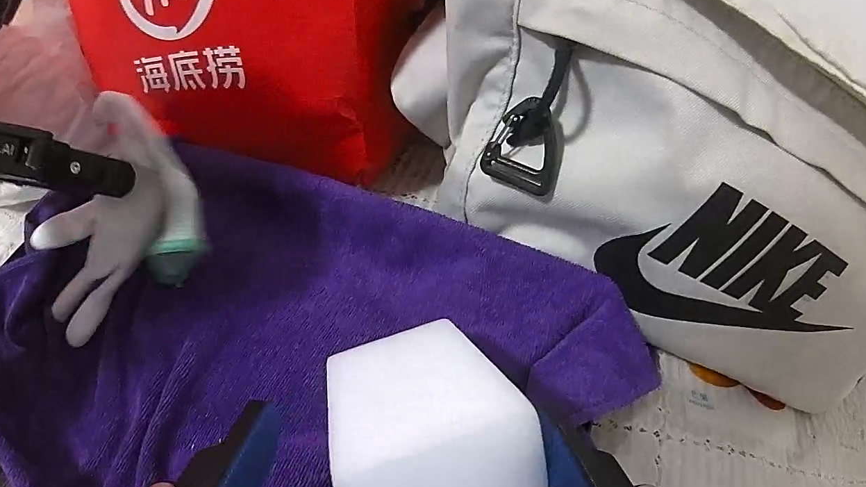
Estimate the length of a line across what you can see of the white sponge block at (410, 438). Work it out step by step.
Physical span ≈ 5.5 cm
Edges: (330, 465), (527, 400)
Span in the image = √((527 - 330)² + (465 - 400)²) = 207 px
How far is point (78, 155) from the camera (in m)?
0.141
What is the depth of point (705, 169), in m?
0.122
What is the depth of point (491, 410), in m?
0.107
